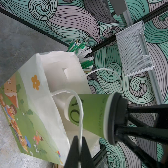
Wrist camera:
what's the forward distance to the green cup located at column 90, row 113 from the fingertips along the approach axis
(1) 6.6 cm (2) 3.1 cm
(1)
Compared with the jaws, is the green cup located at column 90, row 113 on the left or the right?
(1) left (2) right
(2)
